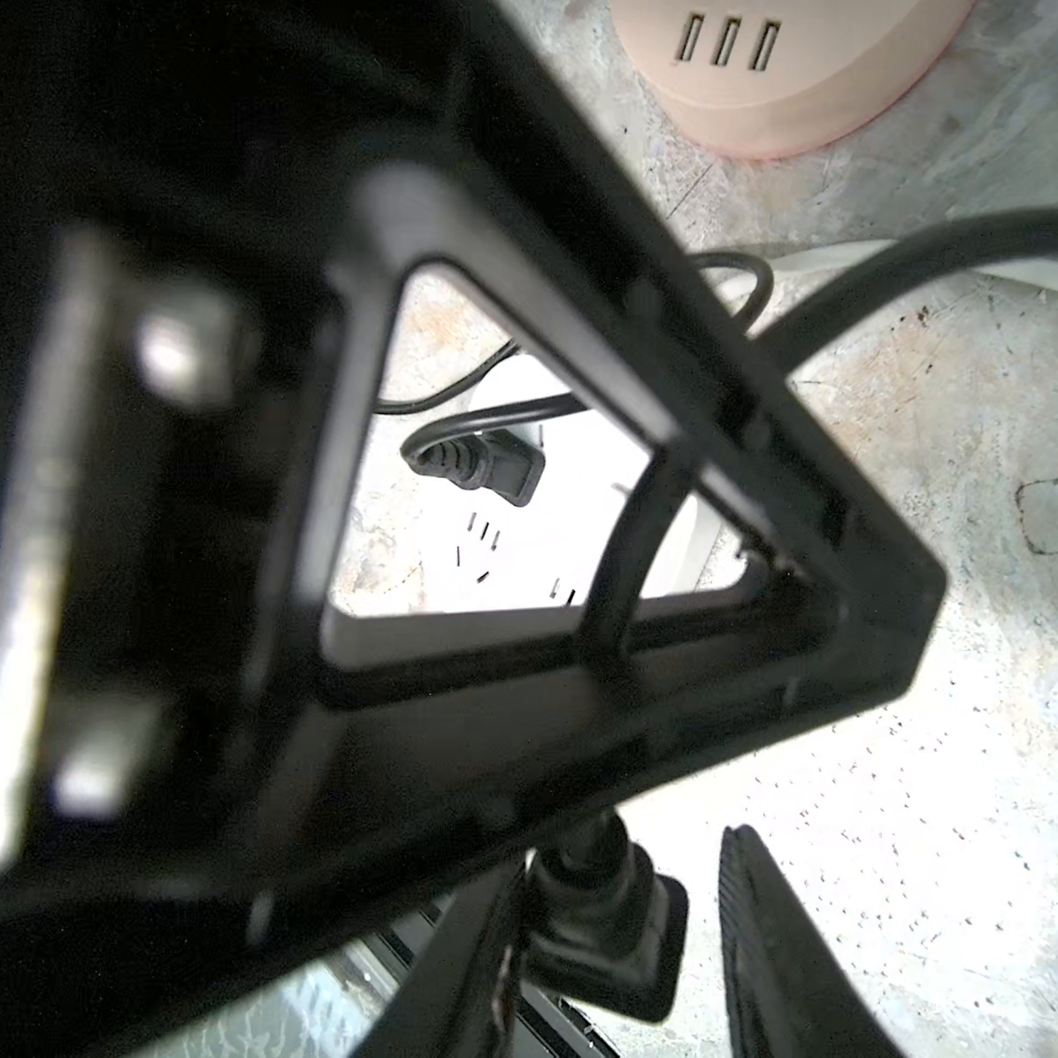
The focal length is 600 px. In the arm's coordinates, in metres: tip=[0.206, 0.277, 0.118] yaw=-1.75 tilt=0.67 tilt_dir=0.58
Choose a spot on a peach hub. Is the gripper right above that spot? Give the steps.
Peach hub: at (779, 80)
Spot straight below the gripper: (784, 689)
Error right in the image ≈ 0.006 m
Error up in the image ≈ 0.164 m
Image right, in the arm's axes = (cos(yaw), sin(yaw)) = (cos(-1.75), sin(-1.75)) = (-0.178, -0.984)
Image up, in the arm's axes = (-sin(yaw), cos(yaw)) = (0.984, -0.178)
Move = error right × image right + error up × image up = 0.006 × (-0.178, -0.984) + 0.164 × (0.984, -0.178) = (0.160, -0.035) m
Target = tip + move = (0.206, 0.277) + (0.160, -0.035) = (0.366, 0.242) m
Distance to move = √(0.160² + (-0.035)²) = 0.164 m
Lined up (within 0.02 m)? 0.164 ≥ 0.02, so no
